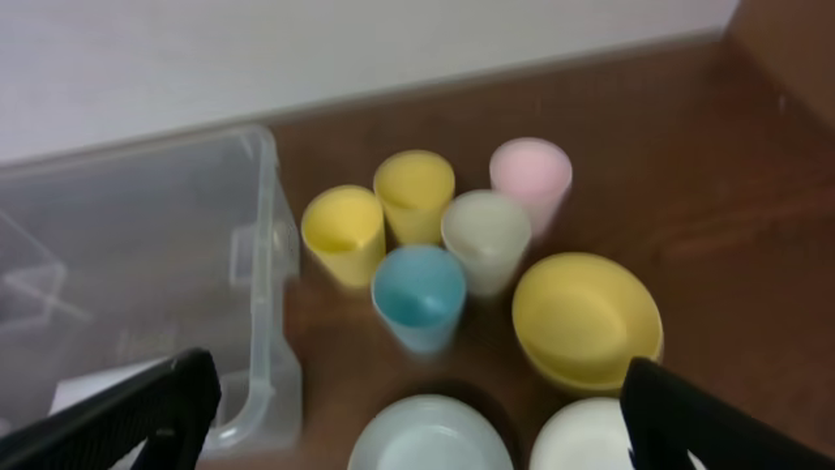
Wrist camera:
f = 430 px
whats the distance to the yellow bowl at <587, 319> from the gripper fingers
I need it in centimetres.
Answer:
34.4 cm
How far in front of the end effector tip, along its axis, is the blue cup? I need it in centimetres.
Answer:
25.2 cm
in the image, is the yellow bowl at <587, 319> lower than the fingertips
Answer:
No
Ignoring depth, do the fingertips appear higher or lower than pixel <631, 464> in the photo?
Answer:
Higher
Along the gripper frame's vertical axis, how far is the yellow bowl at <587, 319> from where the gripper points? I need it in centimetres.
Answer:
Down by 16.6 cm
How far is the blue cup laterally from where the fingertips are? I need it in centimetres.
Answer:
Right by 0.3 cm
